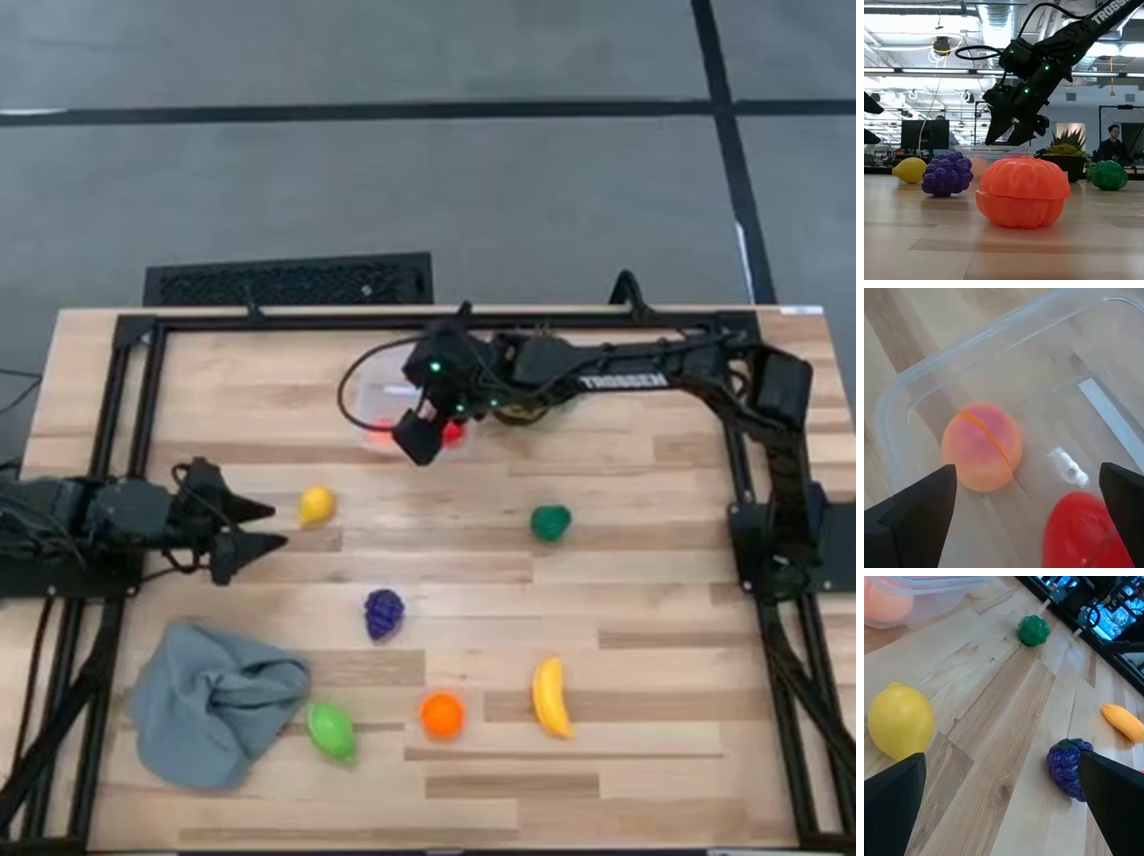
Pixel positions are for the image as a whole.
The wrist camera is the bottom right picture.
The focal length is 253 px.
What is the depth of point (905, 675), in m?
0.229
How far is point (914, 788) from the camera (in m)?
0.092
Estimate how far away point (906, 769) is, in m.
0.087
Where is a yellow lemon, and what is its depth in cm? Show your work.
Location: (901, 721)
Opposite edges: (872, 701), (930, 742)
Span in the image = sqrt((930 - 872)^2 + (742 - 701)^2) = 71 px
Real span: about 4.6 cm
Depth = focal length * real span / span in the image = 253 * 4.6 / 71 = 16.4 cm
